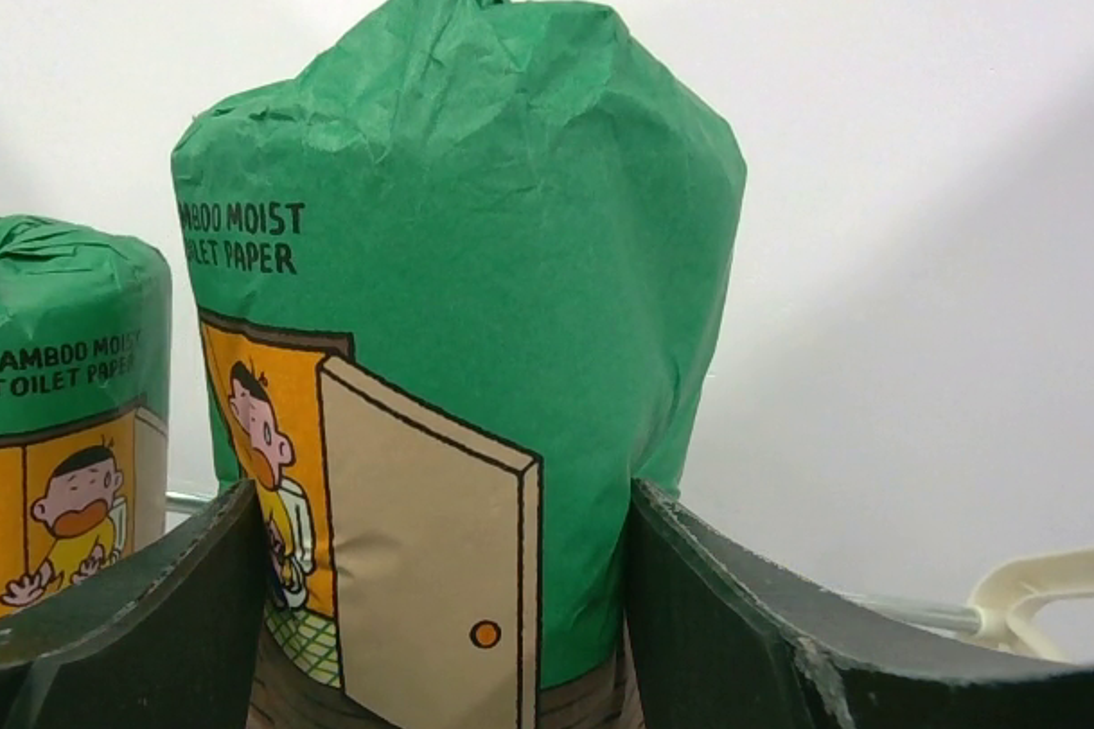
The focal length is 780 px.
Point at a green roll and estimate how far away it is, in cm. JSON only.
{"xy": [451, 281], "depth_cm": 10.5}
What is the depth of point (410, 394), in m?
0.110
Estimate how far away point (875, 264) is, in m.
0.438
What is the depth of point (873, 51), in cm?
41.0
